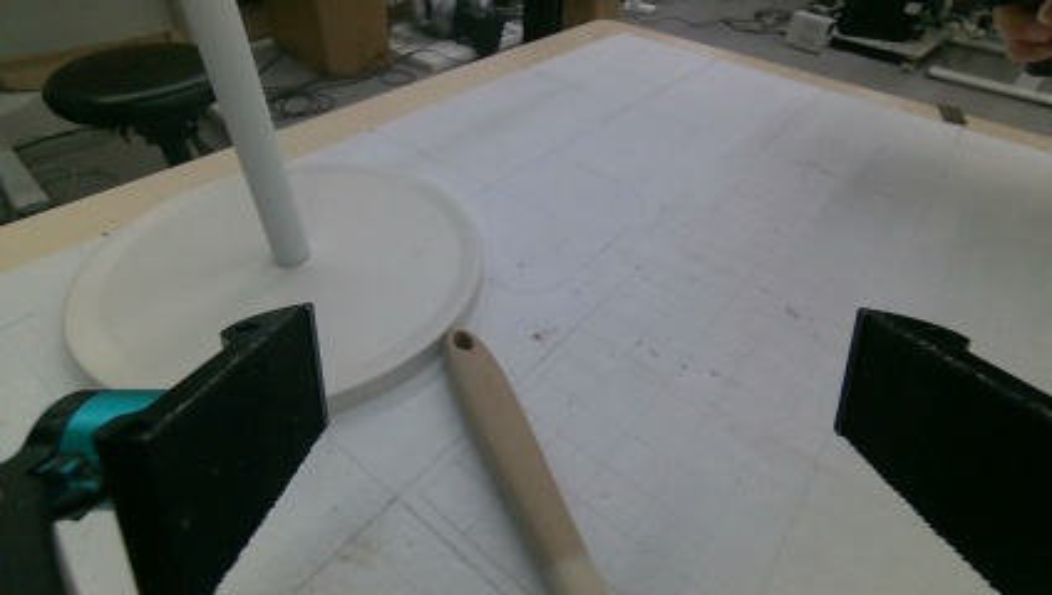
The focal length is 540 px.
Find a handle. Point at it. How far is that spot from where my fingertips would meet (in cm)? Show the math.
Where the fingertips would meet: at (572, 333), depth: about 11.4 cm
Handle: at (497, 422), depth: about 22.0 cm
Forward = object depth - fingertip depth = 22.0 - 11.4 = 10.6 cm
Right of the fingertips: about -2.1 cm
Down from the fingertips: about 4.4 cm
Total distance = sqrt(forward^2 + right^2 + down^2) = sqrt(10.6^2 + (-2.1)^2 + 4.4^2) = 11.7 cm
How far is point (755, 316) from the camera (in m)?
0.299
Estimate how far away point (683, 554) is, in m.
0.199
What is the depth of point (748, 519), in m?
0.210
